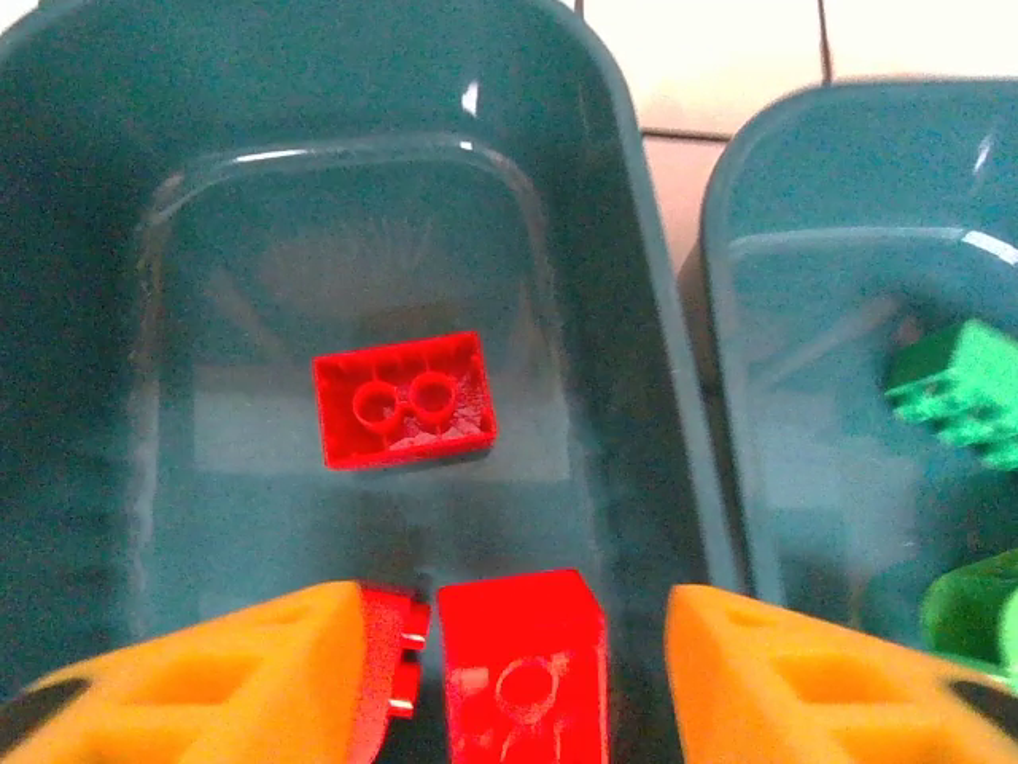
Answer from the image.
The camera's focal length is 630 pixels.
1. After a horizontal flip of the image, would the flatter green brick at (951,382) sit on the left side of the red lego at (407,401)?
yes
2. Scanning the image from left to right, is the flatter green brick at (951,382) passed before the red lego at (407,401)?
no
